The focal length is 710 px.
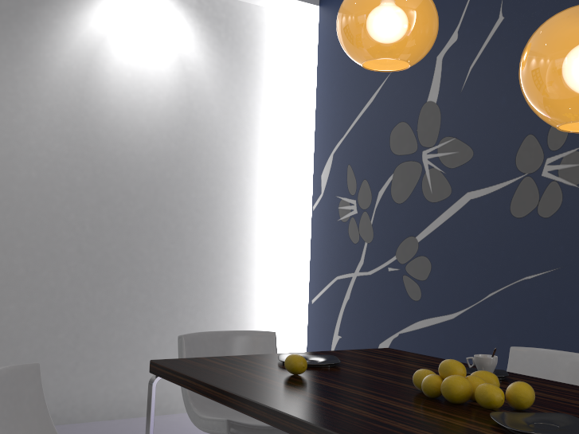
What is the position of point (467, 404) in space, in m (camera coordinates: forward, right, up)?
(2.00, 0.50, -0.53)

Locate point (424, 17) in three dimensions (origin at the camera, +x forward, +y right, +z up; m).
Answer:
(2.31, 0.45, 0.66)

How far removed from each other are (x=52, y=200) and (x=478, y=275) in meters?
2.83

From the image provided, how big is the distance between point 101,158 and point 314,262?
1.77 metres

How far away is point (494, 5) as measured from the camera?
405 cm

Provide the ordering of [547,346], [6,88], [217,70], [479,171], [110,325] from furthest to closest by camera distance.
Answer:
[217,70]
[110,325]
[6,88]
[479,171]
[547,346]

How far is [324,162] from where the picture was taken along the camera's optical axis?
5.45 metres

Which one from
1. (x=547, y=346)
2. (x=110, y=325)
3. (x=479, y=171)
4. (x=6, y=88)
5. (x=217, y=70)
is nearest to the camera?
(x=547, y=346)

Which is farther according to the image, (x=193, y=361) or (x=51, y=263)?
(x=51, y=263)

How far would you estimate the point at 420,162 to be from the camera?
451cm

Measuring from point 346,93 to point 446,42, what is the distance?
42.0 inches

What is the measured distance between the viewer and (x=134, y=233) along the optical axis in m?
5.11

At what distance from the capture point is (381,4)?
7.49ft

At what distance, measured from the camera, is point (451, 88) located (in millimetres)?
4306

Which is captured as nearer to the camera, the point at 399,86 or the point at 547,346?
the point at 547,346

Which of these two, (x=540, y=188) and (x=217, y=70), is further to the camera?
(x=217, y=70)

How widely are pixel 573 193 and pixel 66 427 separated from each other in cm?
350

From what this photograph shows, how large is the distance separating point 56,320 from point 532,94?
12.8ft

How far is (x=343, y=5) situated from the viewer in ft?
7.85

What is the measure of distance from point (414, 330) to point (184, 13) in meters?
2.91

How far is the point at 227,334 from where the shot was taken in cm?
346

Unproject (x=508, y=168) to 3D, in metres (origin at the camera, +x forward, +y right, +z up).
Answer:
(3.89, 1.22, 0.27)

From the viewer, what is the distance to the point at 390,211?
15.6 ft
